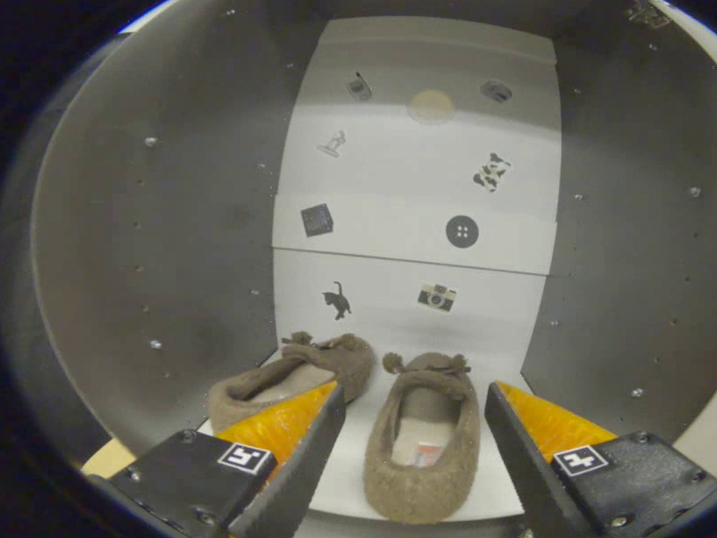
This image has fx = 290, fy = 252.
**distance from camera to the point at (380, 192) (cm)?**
31.8 cm.

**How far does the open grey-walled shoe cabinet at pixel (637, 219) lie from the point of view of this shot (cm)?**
13.6 cm.

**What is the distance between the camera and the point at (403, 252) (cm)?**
32.4 cm.

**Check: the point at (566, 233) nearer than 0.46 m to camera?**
Yes.

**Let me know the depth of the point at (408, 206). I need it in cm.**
31.4 cm.

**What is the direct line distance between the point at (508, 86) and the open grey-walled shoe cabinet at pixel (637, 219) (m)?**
0.260 m.

